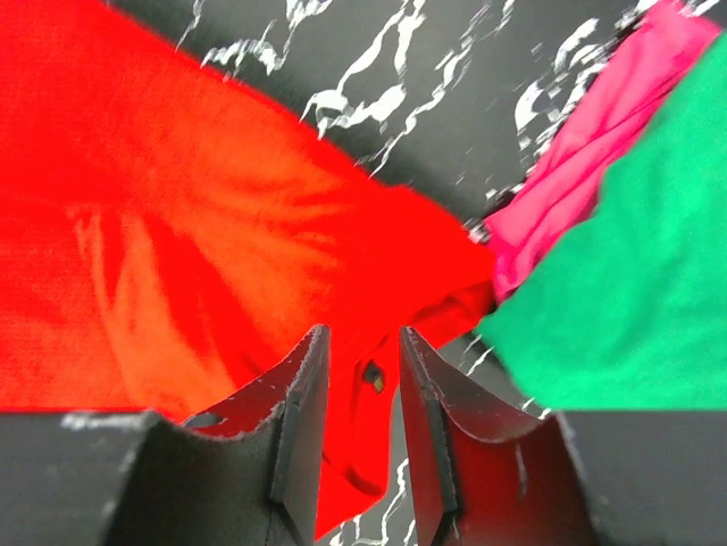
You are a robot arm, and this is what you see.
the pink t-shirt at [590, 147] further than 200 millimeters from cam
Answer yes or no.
Yes.

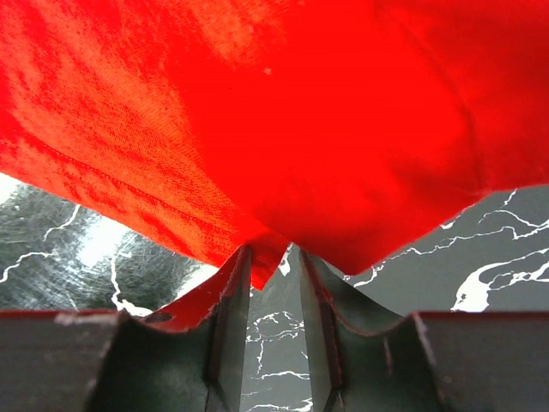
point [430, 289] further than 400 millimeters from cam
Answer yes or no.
No.

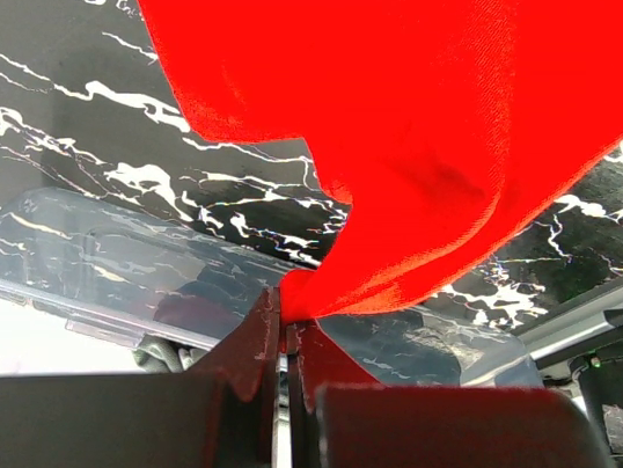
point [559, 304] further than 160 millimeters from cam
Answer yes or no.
Yes.

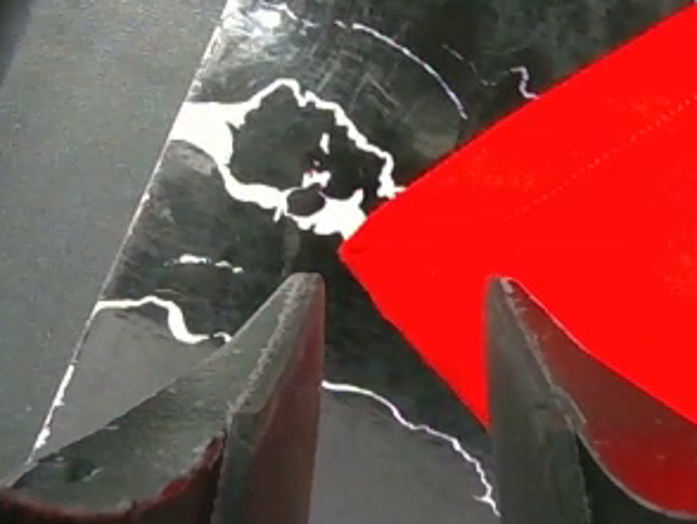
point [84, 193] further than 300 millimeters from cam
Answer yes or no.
No.

